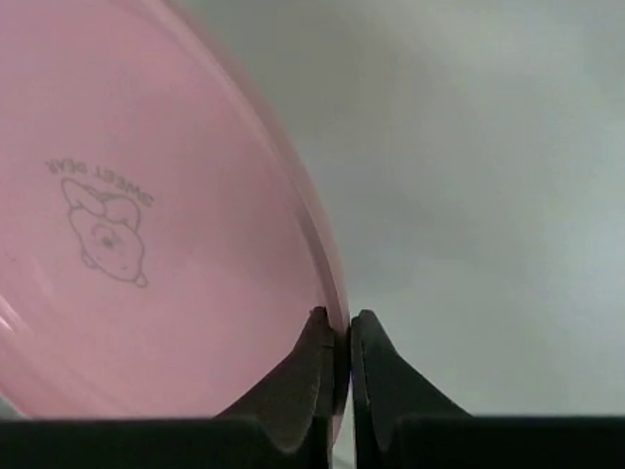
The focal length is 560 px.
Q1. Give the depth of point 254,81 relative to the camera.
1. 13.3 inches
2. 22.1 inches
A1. 1. 13.3 inches

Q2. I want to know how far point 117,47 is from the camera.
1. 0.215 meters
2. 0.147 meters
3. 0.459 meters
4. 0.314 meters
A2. 2. 0.147 meters

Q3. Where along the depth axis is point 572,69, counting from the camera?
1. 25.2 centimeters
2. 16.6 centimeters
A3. 1. 25.2 centimeters

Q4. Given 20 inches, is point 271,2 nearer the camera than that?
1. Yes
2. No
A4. 1. Yes

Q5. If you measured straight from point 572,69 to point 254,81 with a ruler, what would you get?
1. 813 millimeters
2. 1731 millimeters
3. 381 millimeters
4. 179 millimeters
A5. 4. 179 millimeters

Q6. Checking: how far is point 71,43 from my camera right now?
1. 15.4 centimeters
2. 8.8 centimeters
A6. 1. 15.4 centimeters

